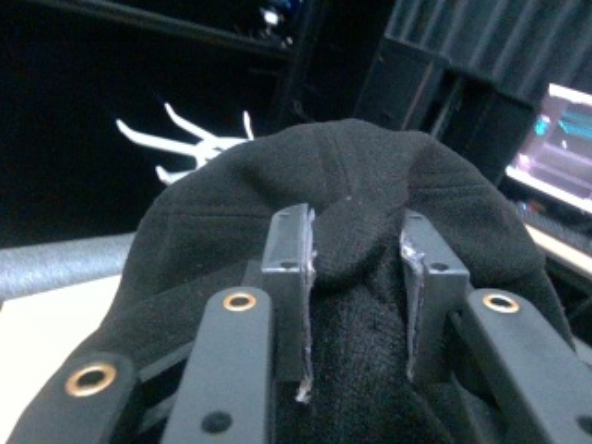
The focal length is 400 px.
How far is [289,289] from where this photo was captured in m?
0.078

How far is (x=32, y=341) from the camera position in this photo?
57.6cm

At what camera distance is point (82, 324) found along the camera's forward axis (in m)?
0.627

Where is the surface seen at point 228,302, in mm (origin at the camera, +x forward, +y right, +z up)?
(72, -12, -14)

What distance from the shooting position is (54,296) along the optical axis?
0.658 meters

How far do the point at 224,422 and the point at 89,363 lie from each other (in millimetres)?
24

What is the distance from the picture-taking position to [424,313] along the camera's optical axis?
3.09 inches

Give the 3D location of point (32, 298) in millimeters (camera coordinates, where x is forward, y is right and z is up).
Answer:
(640, -415, -121)

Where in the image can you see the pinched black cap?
(350, 243)

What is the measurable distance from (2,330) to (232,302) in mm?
660

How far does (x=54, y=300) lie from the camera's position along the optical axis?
0.651 metres

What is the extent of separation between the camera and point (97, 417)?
5.1cm

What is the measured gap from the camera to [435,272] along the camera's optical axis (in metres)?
0.076

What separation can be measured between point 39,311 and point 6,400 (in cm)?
15.8
